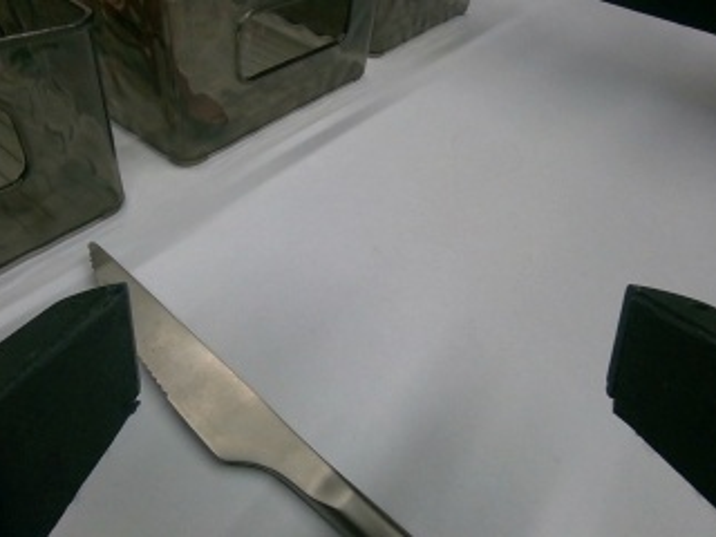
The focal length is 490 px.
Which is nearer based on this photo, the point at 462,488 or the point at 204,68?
the point at 462,488

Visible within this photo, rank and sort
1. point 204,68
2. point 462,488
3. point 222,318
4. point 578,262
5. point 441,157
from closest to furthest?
point 462,488, point 222,318, point 204,68, point 578,262, point 441,157

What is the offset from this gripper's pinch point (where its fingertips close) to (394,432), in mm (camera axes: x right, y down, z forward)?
(9, 45, 42)

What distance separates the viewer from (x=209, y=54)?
0.20 m

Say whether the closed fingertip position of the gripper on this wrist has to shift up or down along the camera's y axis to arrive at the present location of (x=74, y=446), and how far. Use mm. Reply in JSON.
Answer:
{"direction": "down", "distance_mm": 18}

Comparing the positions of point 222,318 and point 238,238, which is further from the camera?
point 238,238

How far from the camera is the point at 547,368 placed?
185mm

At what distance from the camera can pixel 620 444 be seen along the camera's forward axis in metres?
0.17

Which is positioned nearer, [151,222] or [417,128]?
[151,222]

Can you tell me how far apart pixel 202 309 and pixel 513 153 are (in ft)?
0.65

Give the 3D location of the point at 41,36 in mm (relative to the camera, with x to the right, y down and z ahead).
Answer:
(-95, -69, 138)

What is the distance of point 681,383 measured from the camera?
0.07m

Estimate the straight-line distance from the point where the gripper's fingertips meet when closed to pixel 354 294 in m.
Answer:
0.08

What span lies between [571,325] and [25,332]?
0.19m

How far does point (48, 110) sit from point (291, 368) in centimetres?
11.6

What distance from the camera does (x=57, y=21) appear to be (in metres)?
0.16

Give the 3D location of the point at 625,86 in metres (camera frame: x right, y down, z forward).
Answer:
(0.197, -0.135, 0.369)

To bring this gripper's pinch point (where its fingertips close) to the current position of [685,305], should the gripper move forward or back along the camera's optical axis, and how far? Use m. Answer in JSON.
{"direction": "back", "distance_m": 0.035}

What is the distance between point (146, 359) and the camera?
0.501 feet

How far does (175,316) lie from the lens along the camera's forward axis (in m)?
0.17

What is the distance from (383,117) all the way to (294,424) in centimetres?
19.4

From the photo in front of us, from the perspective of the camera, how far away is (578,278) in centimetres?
22.1

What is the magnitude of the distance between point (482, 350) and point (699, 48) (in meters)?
0.43

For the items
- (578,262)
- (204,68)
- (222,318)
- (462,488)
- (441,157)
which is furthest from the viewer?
(441,157)

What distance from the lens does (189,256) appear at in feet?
0.62

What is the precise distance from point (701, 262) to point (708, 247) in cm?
1.5

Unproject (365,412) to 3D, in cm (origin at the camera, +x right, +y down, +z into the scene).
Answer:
(0.2, 4.7, 15.9)
